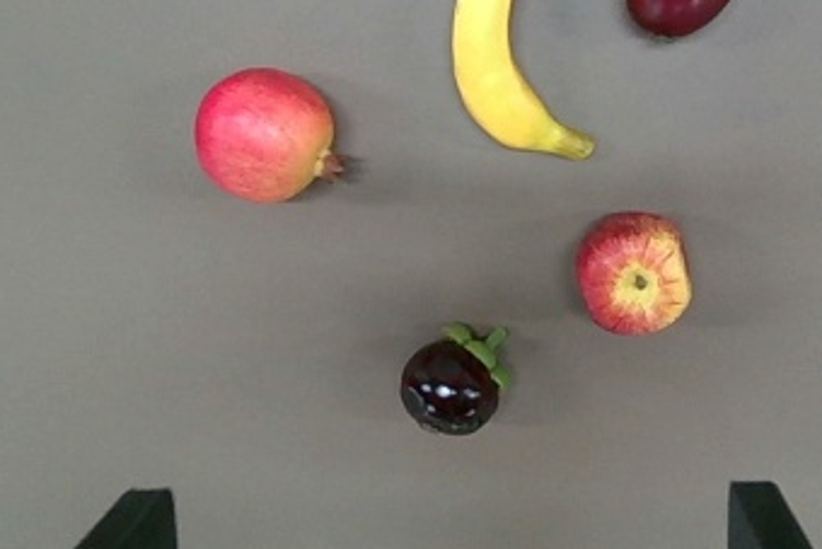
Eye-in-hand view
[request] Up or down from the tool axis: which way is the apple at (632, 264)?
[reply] down
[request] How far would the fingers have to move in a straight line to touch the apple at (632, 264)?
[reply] 37.3 cm
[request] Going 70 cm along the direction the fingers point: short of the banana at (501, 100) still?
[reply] no
